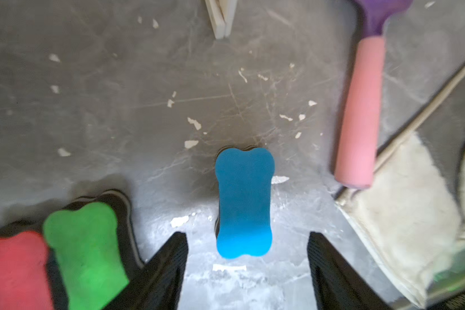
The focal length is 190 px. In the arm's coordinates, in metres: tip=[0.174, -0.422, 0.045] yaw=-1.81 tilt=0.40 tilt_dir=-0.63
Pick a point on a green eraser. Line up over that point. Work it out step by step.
Green eraser: at (86, 247)
Spot straight below the gripper: (236, 212)
Offset right in the picture ~ -0.091 m
Offset up in the picture ~ -0.014 m
Picture right, in the arm's axes = (cos(yaw), sin(yaw)) = (cos(-1.81), sin(-1.81)) = (-0.237, -0.972)
Picture up, in the arm's axes = (-sin(yaw), cos(yaw)) = (0.972, -0.237)
Move = offset right * picture right + offset up * picture up = -0.091 * (-0.237, -0.972) + (-0.014) * (0.972, -0.237) = (0.008, 0.092) m
New position = tip + move = (0.174, -0.422) + (0.008, 0.092) = (0.182, -0.330) m
Length of the move = sqrt(0.008**2 + 0.092**2) = 0.092 m
Lined up before moving (within 0.02 m)? 0.092 >= 0.02, so no
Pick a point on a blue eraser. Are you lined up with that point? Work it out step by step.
Blue eraser: at (243, 203)
Spot straight below the gripper: (236, 212)
Offset right in the picture ~ 0.005 m
Offset up in the picture ~ 0.004 m
Picture right, in the arm's axes = (cos(yaw), sin(yaw)) = (cos(-1.81), sin(-1.81)) = (-0.237, -0.972)
Picture up, in the arm's axes = (-sin(yaw), cos(yaw)) = (0.972, -0.237)
Move = offset right * picture right + offset up * picture up = 0.005 * (-0.237, -0.972) + 0.004 * (0.972, -0.237) = (0.003, -0.006) m
New position = tip + move = (0.174, -0.422) + (0.003, -0.006) = (0.177, -0.428) m
Length of the move = sqrt(0.003**2 + (-0.006)**2) = 0.007 m
Lined up (within 0.02 m)? 0.007 < 0.02, so yes
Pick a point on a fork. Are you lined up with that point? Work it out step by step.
Fork: at (359, 119)
Spot straight below the gripper: (236, 212)
Offset right in the picture ~ 0.093 m
Offset up in the picture ~ 0.057 m
Picture right, in the arm's axes = (cos(yaw), sin(yaw)) = (cos(-1.81), sin(-1.81)) = (-0.237, -0.972)
Picture up, in the arm's axes = (-sin(yaw), cos(yaw)) = (0.972, -0.237)
Move = offset right * picture right + offset up * picture up = 0.093 * (-0.237, -0.972) + 0.057 * (0.972, -0.237) = (0.033, -0.104) m
New position = tip + move = (0.174, -0.422) + (0.033, -0.104) = (0.207, -0.526) m
Length of the move = sqrt(0.033**2 + (-0.104)**2) = 0.109 m
Lined up (within 0.02 m)? 0.109 >= 0.02, so no
